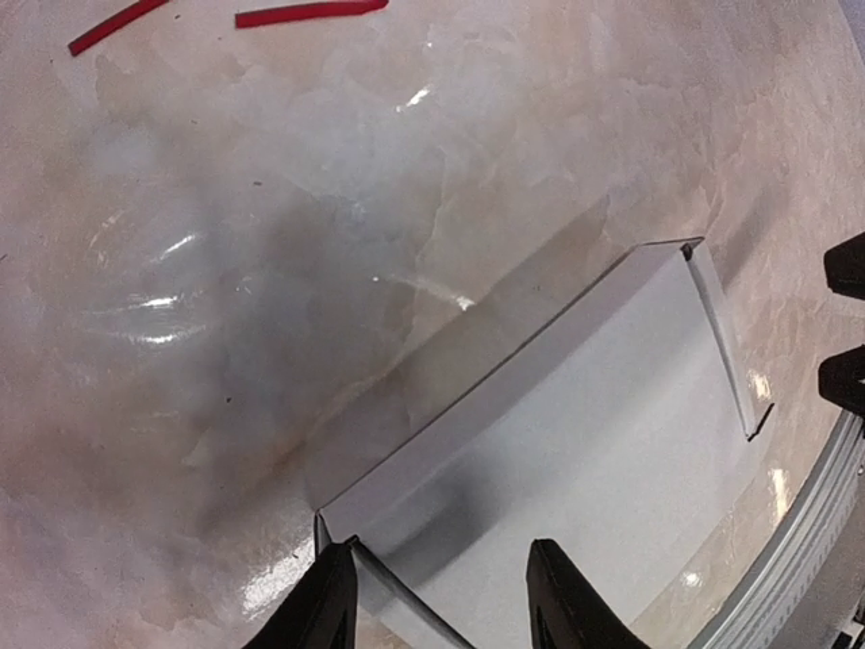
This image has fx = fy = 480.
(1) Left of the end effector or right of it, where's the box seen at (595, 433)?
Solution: Right.
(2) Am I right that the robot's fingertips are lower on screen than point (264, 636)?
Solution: No.
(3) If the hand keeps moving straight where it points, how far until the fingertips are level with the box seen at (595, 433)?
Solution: 29 mm.
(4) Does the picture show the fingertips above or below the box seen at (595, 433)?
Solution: Below.
